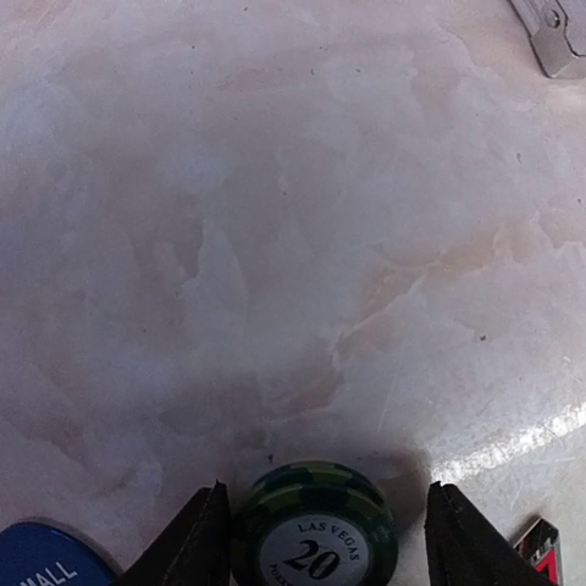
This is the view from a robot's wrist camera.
Checking alignment with the blue button: does the arm go left or right? Tell me briefly. Confirmed: left.
Does the hand have to go higher or lower in its camera image to point at the blue button? Answer in a sentence. Shift down.
